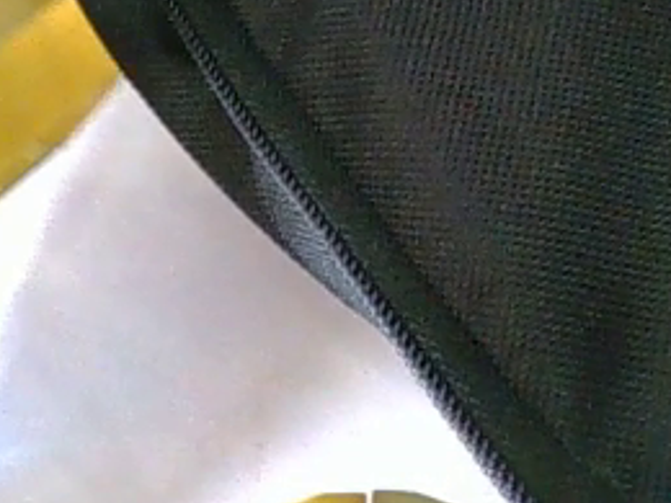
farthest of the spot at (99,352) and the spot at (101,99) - the spot at (99,352)
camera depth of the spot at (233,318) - 11.5 inches
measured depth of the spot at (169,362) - 12.3 inches
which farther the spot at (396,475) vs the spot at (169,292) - the spot at (169,292)
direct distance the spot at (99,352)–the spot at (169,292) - 1.6 inches
